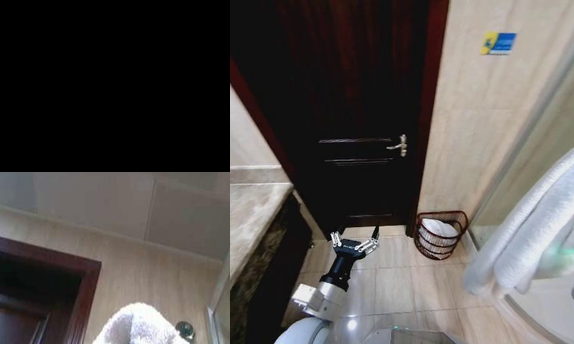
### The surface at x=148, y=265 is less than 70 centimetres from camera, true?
No.

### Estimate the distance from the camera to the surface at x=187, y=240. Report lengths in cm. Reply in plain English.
The depth is 134 centimetres.

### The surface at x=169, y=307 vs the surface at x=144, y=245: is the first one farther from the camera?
No.

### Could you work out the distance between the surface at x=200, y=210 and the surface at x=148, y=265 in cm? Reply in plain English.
The distance is about 35 centimetres.

